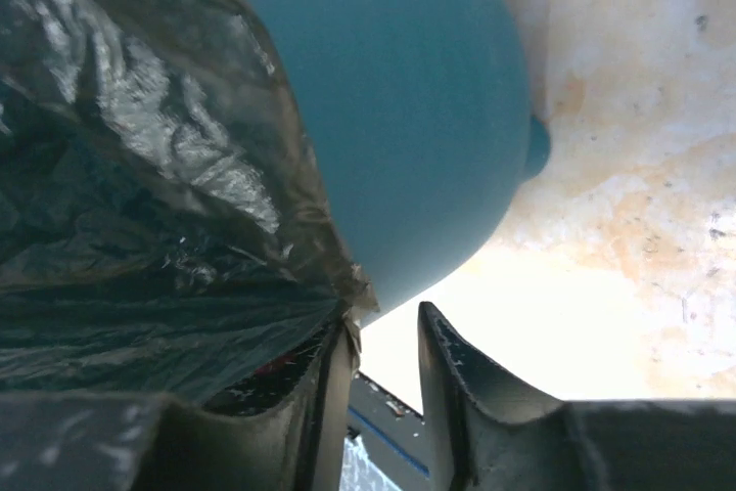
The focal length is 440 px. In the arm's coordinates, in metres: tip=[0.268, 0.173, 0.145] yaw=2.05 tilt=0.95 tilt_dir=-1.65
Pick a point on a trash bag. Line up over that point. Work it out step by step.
Trash bag: at (193, 183)
Going straight down, the gripper lands at: (583, 221)
Offset right in the image: about -0.018 m
Offset up in the image: about 0.049 m
Image right, in the arm's axes = (cos(yaw), sin(yaw)) = (cos(2.05), sin(2.05)) = (-0.461, 0.887)
Image up, in the arm's axes = (-sin(yaw), cos(yaw)) = (-0.887, -0.461)
Move = offset right * image right + offset up * image up = -0.018 * (-0.461, 0.887) + 0.049 * (-0.887, -0.461) = (-0.035, -0.039) m
Goal = tip + move = (0.268, 0.173) + (-0.035, -0.039) = (0.233, 0.134) m
Distance to move = sqrt((-0.035)^2 + (-0.039)^2) = 0.052 m
Lined up before moving (within 0.02 m)? 0.052 >= 0.02, so no
